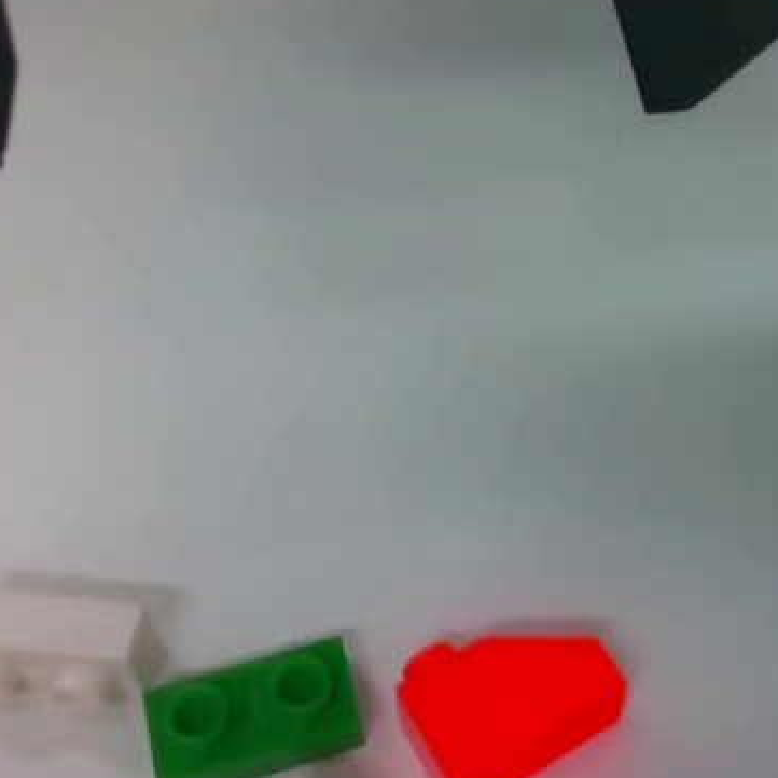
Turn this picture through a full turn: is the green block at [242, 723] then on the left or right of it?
left
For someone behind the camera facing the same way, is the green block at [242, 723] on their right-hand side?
no
